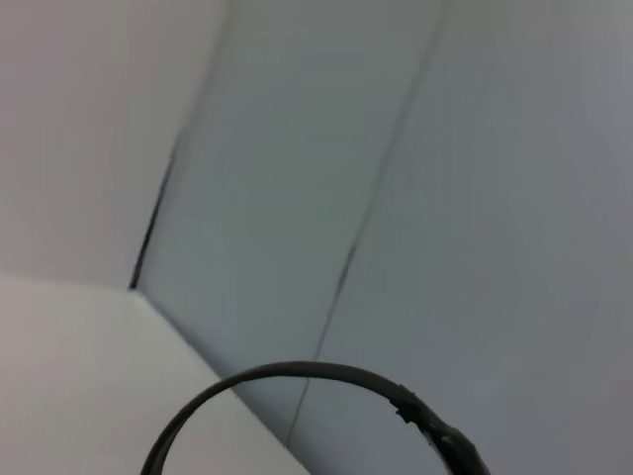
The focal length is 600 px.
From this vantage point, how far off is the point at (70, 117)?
around 0.734 meters
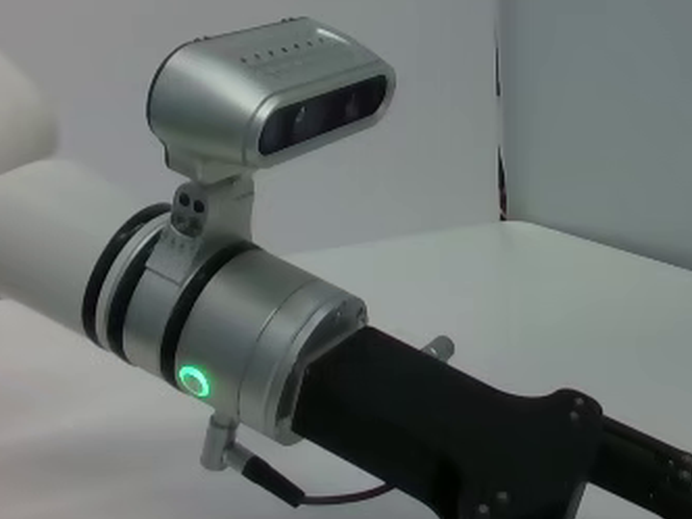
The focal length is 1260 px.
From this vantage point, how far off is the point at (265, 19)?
around 0.916 meters
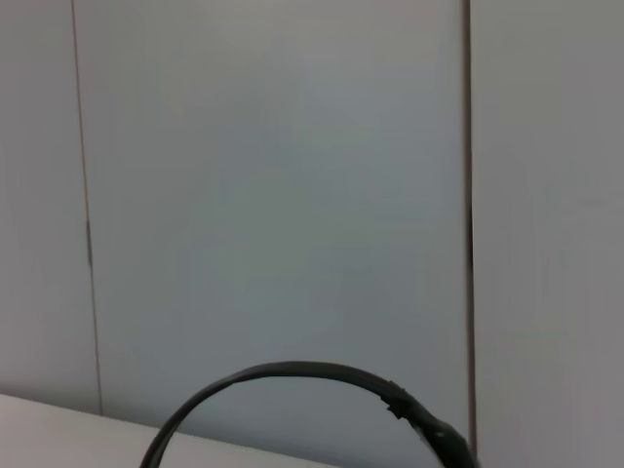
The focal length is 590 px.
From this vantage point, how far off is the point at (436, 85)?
around 0.414 meters
